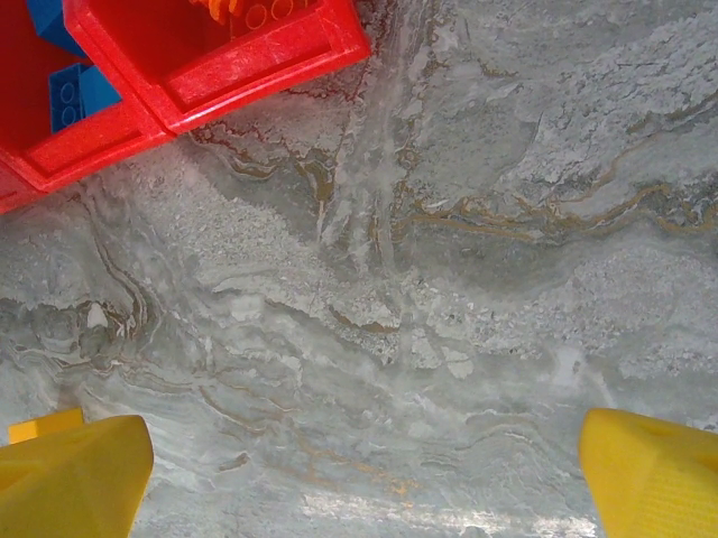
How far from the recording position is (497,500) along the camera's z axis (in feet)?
0.64

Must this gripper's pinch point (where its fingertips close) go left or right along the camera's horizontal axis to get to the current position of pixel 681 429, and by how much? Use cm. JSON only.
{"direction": "right", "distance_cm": 5.7}

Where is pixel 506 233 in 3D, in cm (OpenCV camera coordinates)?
(6.6, -1.6, 19.8)

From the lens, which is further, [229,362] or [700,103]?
[229,362]

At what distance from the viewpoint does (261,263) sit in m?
0.25

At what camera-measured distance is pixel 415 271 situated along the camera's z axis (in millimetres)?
215

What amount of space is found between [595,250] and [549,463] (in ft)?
0.31

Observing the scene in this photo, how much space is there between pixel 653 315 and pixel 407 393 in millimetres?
111

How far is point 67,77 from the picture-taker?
288 millimetres

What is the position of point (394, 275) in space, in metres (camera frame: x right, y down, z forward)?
(0.017, 0.003, 0.219)

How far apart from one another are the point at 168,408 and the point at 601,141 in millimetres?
283

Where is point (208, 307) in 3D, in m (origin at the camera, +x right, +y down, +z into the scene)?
(-0.093, 0.023, 0.268)

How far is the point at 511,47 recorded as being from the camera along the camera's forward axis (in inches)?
7.83

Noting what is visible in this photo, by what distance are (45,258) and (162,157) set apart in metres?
0.14

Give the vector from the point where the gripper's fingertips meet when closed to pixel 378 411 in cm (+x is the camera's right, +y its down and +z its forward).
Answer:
(0.8, 3.7, 12.8)

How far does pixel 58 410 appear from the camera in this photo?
0.32 meters

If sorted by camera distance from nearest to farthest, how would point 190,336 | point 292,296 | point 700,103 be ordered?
point 700,103 < point 292,296 < point 190,336

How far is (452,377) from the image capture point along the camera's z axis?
206 mm

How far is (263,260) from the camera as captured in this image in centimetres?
25.2

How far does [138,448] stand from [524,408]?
0.521 feet

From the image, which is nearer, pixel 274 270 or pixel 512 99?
pixel 512 99

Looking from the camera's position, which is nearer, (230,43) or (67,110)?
(230,43)

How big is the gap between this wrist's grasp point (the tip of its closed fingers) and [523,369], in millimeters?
123

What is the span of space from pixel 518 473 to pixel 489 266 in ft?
0.31

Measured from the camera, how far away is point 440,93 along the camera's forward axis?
212mm

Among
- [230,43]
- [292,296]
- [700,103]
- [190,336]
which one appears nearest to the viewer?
[700,103]

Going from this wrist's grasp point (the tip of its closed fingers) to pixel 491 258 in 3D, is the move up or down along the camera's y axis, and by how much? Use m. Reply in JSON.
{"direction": "up", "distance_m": 0.041}
